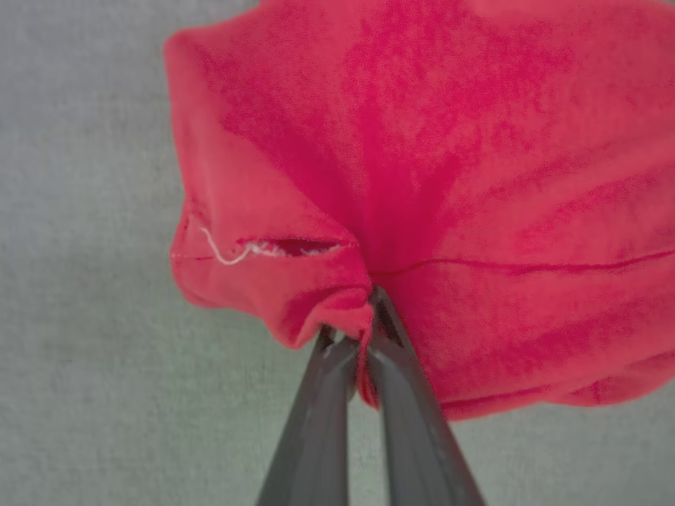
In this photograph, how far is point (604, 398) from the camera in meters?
0.149

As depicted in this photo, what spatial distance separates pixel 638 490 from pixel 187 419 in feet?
0.744

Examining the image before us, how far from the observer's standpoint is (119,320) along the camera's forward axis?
149mm

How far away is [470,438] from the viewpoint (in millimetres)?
155

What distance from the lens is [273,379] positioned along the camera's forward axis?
0.494 ft

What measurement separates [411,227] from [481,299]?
4.1 cm

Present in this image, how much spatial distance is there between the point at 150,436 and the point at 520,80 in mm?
221

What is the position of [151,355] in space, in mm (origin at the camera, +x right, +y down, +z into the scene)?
(-78, 43, 150)

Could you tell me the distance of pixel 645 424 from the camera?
156 mm

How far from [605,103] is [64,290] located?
0.810 ft

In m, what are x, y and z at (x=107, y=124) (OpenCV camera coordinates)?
(-0.097, -0.054, 0.147)

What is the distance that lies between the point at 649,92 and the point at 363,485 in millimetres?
220

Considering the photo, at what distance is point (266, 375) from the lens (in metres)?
0.150

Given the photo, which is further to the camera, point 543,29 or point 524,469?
point 524,469

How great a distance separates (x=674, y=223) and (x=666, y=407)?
0.092 meters

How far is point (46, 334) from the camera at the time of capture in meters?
0.150

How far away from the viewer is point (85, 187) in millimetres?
147

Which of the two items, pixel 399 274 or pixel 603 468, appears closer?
pixel 399 274

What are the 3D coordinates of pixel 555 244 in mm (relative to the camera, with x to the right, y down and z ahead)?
(95, -3, 143)

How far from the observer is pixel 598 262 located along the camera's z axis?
143mm
